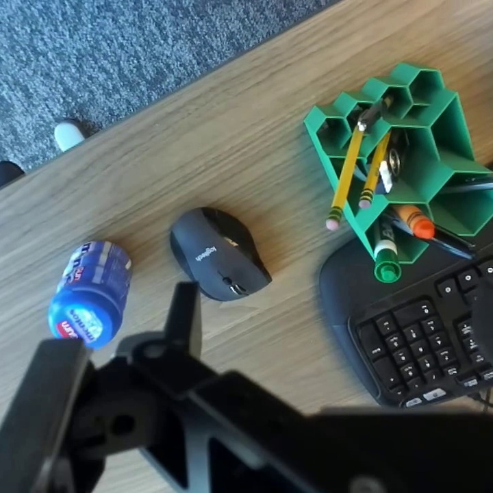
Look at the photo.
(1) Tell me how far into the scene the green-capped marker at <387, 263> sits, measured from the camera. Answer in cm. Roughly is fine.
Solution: Along the camera's viewing axis, the green-capped marker at <387, 263> is 36cm out.
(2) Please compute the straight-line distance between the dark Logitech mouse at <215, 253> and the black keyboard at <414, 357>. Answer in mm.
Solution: In the real scene, the dark Logitech mouse at <215, 253> and the black keyboard at <414, 357> are separated by 225mm, point to point.
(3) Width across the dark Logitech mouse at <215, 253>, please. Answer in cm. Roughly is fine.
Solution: In reality, the dark Logitech mouse at <215, 253> is 7cm wide.
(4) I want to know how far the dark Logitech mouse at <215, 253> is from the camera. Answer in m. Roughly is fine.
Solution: From the lens, the dark Logitech mouse at <215, 253> is about 0.44m away.
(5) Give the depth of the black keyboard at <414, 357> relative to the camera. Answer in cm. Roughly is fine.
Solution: Looking through the camera, the black keyboard at <414, 357> is about 49cm away.
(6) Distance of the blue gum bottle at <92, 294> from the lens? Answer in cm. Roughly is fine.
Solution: The distance between the lens and the blue gum bottle at <92, 294> is 38cm.
